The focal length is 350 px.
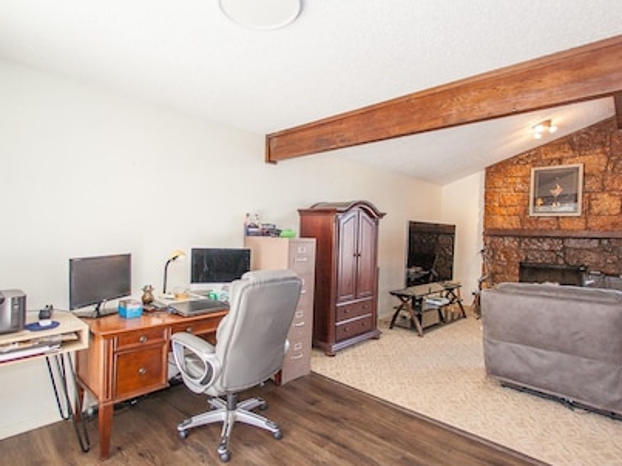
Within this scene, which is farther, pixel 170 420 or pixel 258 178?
pixel 258 178

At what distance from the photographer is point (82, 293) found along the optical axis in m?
2.08

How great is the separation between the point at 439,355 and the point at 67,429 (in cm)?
353

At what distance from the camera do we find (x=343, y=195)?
16.3 ft

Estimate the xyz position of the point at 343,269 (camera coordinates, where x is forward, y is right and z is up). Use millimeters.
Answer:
(3972, 327, -421)

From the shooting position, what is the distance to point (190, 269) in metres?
2.97

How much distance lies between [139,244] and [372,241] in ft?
8.87

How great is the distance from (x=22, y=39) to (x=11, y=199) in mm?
931

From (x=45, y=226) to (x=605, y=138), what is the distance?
7514mm

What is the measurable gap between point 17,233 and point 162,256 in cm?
101

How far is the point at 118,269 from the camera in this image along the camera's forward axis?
7.77ft

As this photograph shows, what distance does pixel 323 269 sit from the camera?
3926mm

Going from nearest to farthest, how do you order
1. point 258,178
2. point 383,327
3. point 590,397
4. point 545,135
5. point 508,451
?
point 508,451
point 590,397
point 258,178
point 383,327
point 545,135

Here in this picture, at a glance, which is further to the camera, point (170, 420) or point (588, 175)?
point (588, 175)

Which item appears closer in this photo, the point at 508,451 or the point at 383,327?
the point at 508,451

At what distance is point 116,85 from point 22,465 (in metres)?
2.49

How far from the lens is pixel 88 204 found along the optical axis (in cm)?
244

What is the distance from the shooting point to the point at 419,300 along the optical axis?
5.02 meters

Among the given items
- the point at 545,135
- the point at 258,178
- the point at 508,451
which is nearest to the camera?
the point at 508,451

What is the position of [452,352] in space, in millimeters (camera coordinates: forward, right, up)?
(4105, 1574, -1377)

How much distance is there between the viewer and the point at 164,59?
2151 mm

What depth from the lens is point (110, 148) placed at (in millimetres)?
2566

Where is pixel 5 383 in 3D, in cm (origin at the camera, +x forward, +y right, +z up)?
(202, -194, -96)
